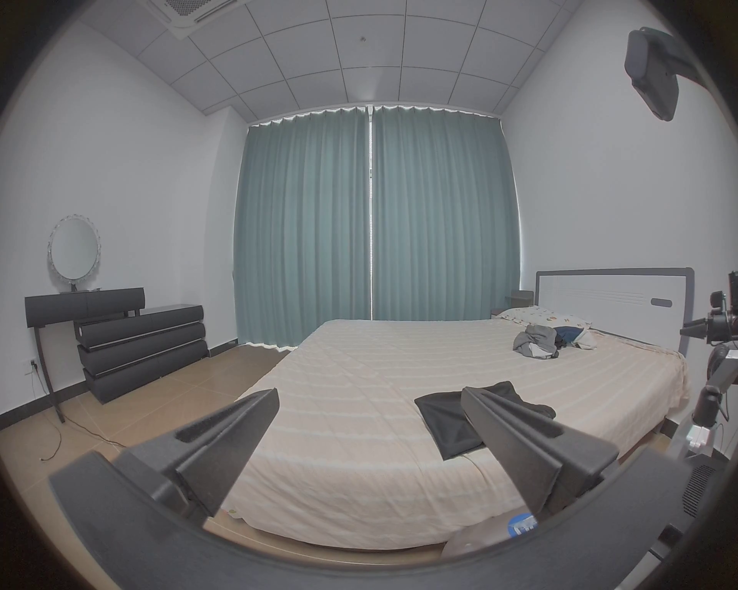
Do you think point [389, 403] or point [372, 276] is closer to the camera? Tell me briefly. point [389, 403]
Do you think point [543, 238] or point [250, 229] is closer to the camera? Tell me briefly. point [543, 238]
depth from camera for point [256, 315]
Tell me briefly. That's 6.9 feet.
what depth is point [296, 230] at
Tell me briefly. Estimated at 6.6 feet.
